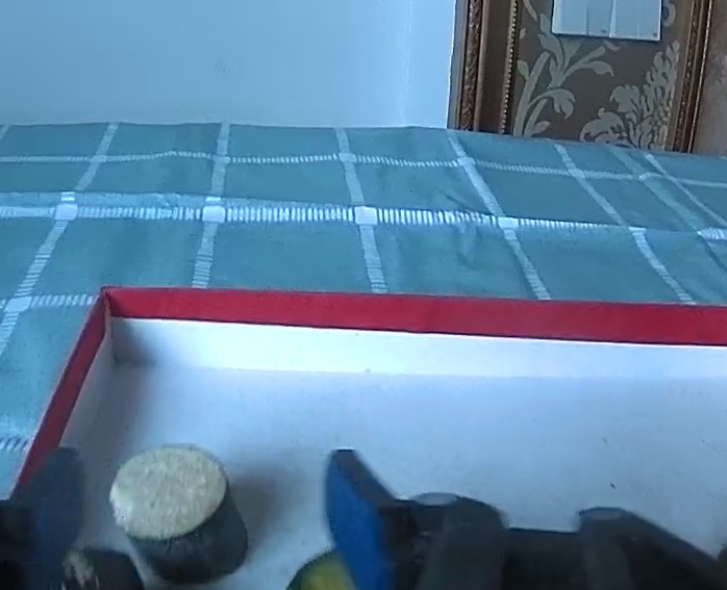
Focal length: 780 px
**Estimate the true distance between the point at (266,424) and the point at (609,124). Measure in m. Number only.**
0.772

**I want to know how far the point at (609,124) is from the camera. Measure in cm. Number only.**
92.4

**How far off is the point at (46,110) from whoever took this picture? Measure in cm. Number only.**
73.8

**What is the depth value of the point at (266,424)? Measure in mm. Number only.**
285

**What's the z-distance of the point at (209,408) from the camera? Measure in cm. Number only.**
29.0

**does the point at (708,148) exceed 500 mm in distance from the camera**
yes

